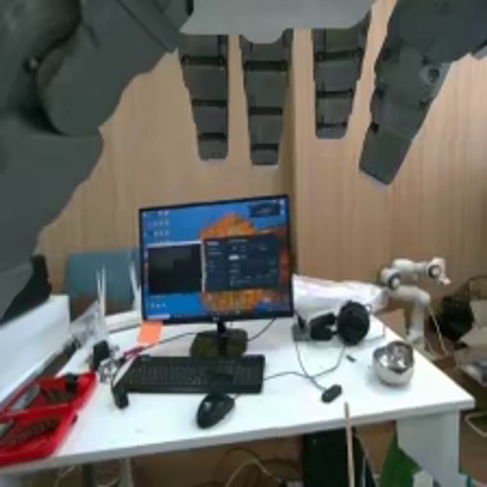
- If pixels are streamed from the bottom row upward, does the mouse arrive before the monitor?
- yes
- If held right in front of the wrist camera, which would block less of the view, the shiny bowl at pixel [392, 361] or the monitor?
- the shiny bowl
